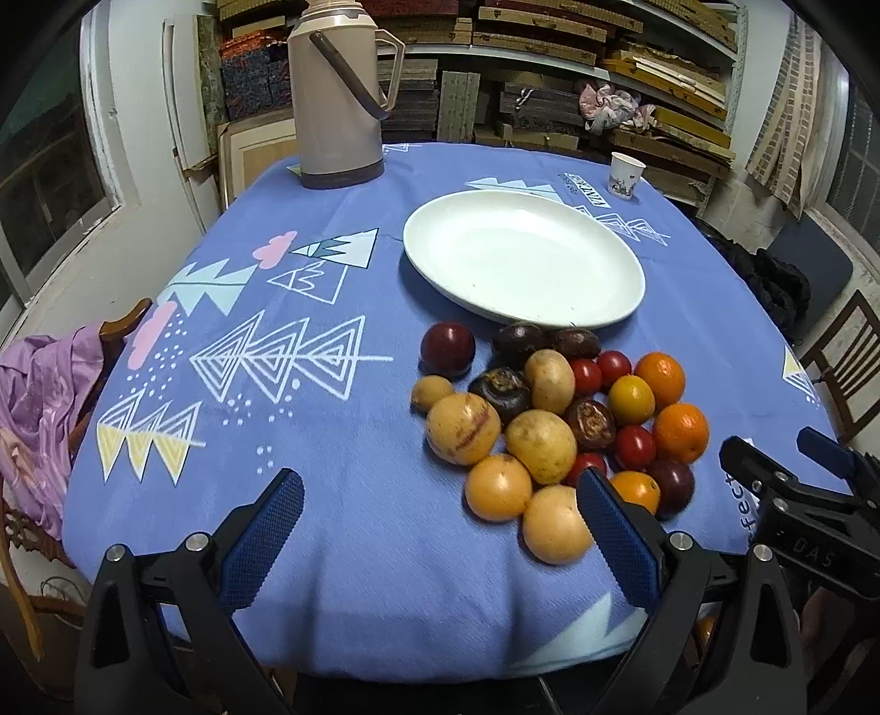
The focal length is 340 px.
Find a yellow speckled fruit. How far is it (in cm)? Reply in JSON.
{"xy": [462, 425], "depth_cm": 17.4}
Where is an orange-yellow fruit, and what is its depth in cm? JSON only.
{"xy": [680, 425], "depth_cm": 17.9}
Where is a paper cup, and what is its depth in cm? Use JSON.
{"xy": [627, 170], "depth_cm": 40.5}
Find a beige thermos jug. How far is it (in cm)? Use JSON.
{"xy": [340, 105], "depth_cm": 32.9}
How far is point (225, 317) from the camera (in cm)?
23.2
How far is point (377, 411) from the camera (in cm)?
20.6
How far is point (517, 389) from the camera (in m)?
0.196
